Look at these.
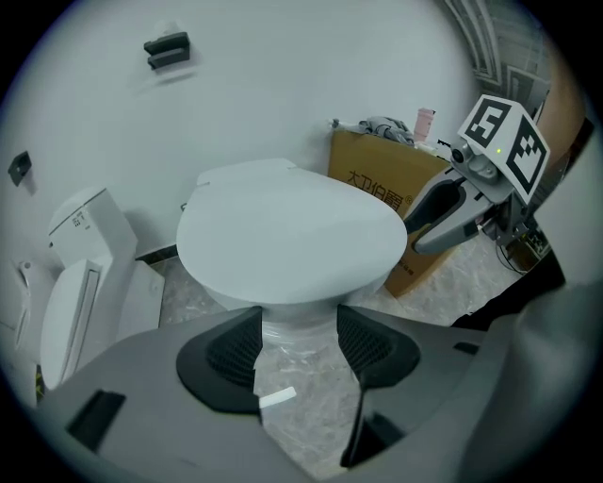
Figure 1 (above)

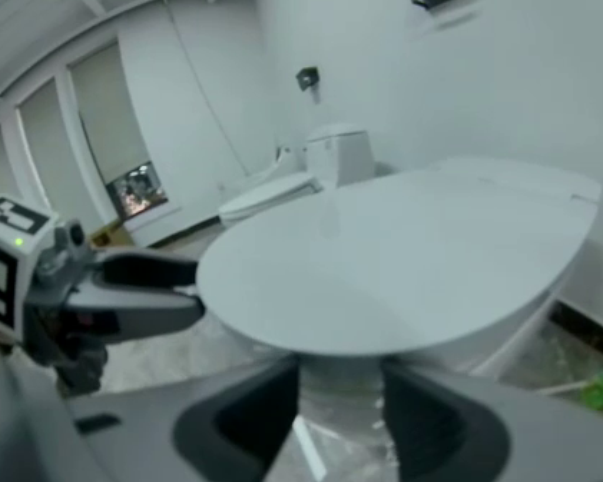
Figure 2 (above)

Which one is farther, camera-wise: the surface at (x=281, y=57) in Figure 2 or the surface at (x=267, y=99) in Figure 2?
As for the surface at (x=281, y=57) in Figure 2 and the surface at (x=267, y=99) in Figure 2, the farther away is the surface at (x=267, y=99) in Figure 2.
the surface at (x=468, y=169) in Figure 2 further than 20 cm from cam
yes
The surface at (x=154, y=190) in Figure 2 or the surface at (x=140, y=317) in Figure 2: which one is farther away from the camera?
Comparing the surface at (x=154, y=190) in Figure 2 with the surface at (x=140, y=317) in Figure 2, the object at greater depth is the surface at (x=154, y=190) in Figure 2.
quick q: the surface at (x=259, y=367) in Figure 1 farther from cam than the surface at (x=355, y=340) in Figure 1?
yes
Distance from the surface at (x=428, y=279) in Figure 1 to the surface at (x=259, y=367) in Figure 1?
Taking depth into account, the surface at (x=259, y=367) in Figure 1 and the surface at (x=428, y=279) in Figure 1 are 108.9 cm apart.
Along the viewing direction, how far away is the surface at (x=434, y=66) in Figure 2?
Seen from the camera, the surface at (x=434, y=66) in Figure 2 lies at a depth of 55.0 cm.
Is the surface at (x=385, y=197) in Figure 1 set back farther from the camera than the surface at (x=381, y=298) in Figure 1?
no
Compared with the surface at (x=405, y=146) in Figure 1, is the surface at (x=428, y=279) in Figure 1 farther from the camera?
yes
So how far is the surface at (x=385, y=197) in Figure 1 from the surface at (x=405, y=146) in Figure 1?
distance from the surface at (x=385, y=197) in Figure 1 to the surface at (x=405, y=146) in Figure 1 is roughly 23.4 cm
